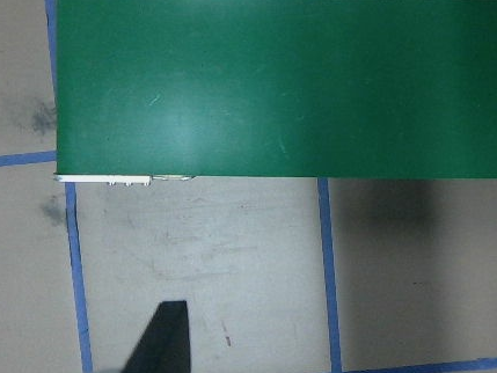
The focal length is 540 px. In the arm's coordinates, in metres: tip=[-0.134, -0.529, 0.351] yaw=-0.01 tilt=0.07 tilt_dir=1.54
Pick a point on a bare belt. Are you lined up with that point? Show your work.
Bare belt: at (362, 86)
Spot straight below the gripper: (321, 173)
Error right in the image ~ 0.034 m
Error up in the image ~ 0.072 m
Image right, in the arm's axes = (cos(yaw), sin(yaw)) = (cos(-0.01), sin(-0.01)) = (1.000, -0.010)
Image up, in the arm's axes = (-sin(yaw), cos(yaw)) = (0.010, 1.000)
Move = error right * image right + error up * image up = 0.034 * (1.000, -0.010) + 0.072 * (0.010, 1.000) = (0.035, 0.072) m
New position = tip + move = (-0.134, -0.529) + (0.035, 0.072) = (-0.099, -0.457) m
Length of the move = sqrt(0.035**2 + 0.072**2) = 0.080 m
Lined up (within 0.02 m)? 0.080 >= 0.02, so no
